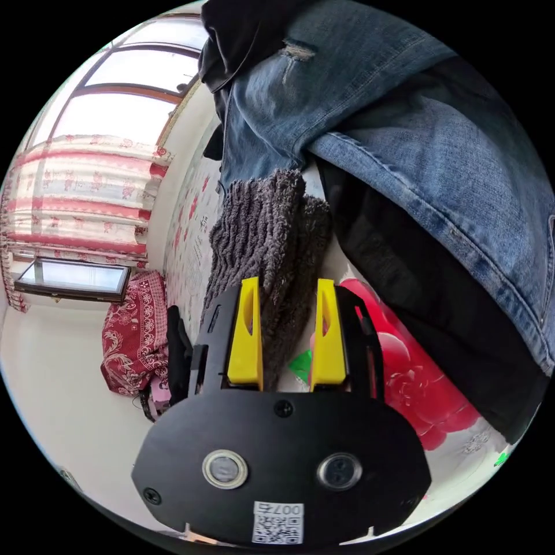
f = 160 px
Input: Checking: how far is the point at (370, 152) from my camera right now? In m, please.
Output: Approx. 0.095 m.
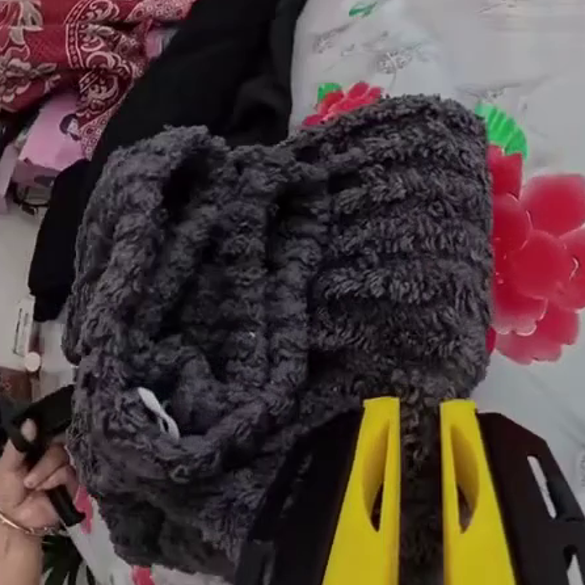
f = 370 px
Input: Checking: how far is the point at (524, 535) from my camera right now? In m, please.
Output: Approx. 0.051 m.
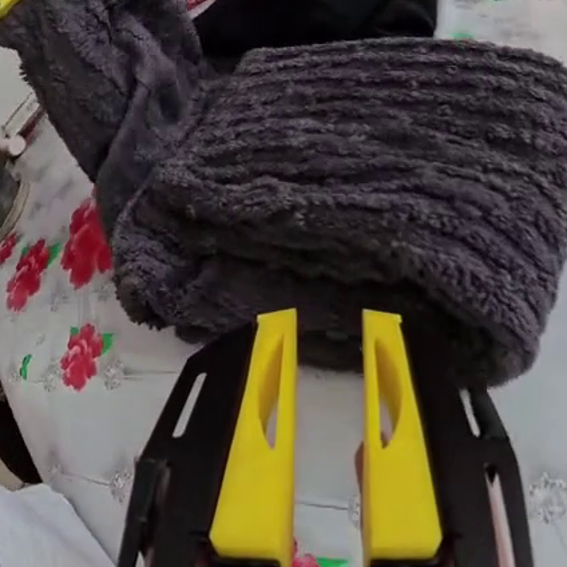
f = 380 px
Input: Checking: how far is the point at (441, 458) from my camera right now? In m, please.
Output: Approx. 0.067 m.
